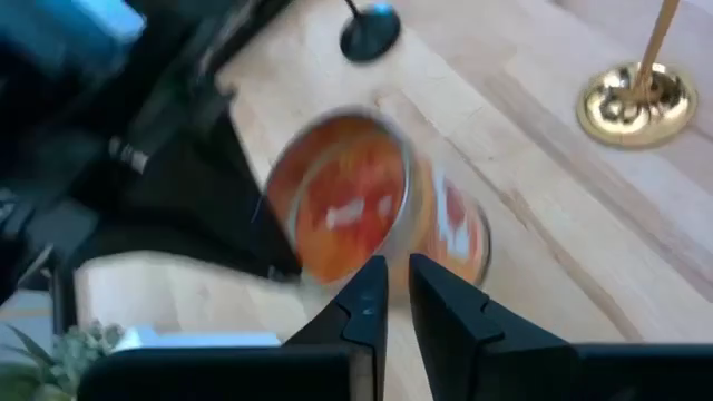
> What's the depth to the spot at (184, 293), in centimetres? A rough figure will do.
39 cm
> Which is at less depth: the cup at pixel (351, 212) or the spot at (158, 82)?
The spot at (158, 82)
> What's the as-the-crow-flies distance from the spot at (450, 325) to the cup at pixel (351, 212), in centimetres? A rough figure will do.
8 cm
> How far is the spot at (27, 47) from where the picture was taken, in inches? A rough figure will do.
4 in
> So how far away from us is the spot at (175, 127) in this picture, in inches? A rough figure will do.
4 in
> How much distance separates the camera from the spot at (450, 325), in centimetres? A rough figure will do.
7 cm
